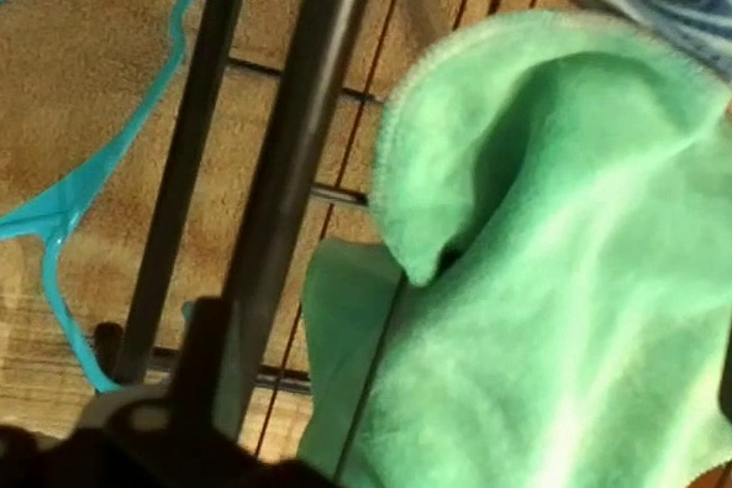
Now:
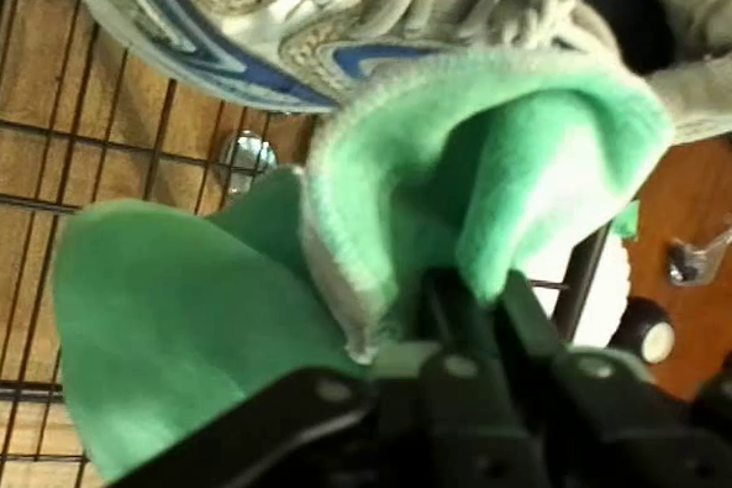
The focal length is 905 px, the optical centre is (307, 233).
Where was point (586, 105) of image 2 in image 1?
out of view
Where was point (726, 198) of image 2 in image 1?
out of view
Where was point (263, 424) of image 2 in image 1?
on the gripper
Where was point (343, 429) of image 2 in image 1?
on the gripper
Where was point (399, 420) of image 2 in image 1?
on the gripper
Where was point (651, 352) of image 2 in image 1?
out of view
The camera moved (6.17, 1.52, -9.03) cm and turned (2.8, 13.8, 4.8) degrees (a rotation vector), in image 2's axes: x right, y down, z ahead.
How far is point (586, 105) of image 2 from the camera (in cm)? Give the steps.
Same point in image 1: out of view, so can't triangulate
Estimated depth ≈ 16.3 cm
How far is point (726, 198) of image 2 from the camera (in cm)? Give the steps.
Same point in image 1: out of view, so can't triangulate
Estimated depth ≈ 93.5 cm
